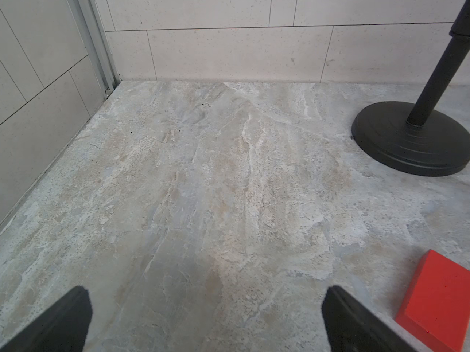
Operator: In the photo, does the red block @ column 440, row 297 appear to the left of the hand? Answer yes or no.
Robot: no
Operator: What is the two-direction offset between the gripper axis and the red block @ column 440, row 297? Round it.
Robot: Move 15 cm to the right and 6 cm down.
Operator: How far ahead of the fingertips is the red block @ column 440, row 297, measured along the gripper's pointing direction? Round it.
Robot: 4 cm more.
